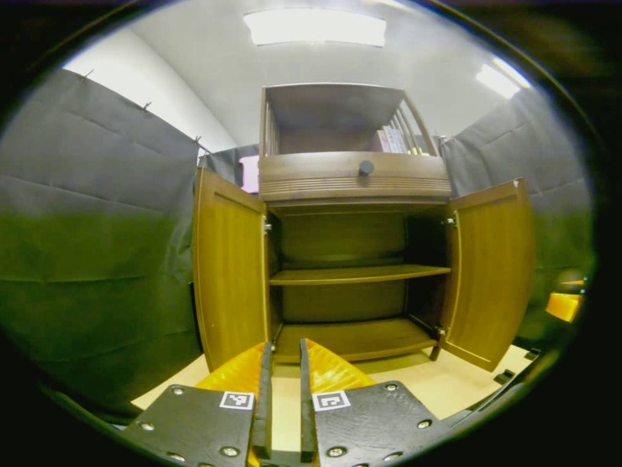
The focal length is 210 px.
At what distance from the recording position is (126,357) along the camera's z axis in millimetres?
549

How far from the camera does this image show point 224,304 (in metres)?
0.359

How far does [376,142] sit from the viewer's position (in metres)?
0.898

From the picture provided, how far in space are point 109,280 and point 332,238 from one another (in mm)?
1130

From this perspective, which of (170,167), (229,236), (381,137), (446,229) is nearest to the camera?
(229,236)

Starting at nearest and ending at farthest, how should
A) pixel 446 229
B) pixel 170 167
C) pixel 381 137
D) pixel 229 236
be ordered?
pixel 229 236
pixel 446 229
pixel 381 137
pixel 170 167

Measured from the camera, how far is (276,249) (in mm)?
823

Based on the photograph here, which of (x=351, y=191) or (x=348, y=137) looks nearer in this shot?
(x=351, y=191)

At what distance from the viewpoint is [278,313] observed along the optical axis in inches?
30.00

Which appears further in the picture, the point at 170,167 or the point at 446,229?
the point at 170,167

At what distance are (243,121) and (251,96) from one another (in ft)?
1.887

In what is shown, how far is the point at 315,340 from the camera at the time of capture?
0.694 m

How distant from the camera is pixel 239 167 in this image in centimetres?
153.3

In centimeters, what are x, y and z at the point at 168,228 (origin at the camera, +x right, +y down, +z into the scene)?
(-91.2, -4.2, 111.3)

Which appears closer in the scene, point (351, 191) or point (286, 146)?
point (351, 191)

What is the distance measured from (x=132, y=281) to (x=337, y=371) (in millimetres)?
1184

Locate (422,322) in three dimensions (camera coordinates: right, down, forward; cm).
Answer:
(46.4, 39.1, 67.4)

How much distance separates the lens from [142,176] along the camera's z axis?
0.920m

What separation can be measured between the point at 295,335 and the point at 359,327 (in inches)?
10.98

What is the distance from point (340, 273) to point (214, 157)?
5.234 ft

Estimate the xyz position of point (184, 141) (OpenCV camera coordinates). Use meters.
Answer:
(-1.024, -0.910, 1.353)

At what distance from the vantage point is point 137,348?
650mm

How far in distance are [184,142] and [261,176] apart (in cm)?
134.2
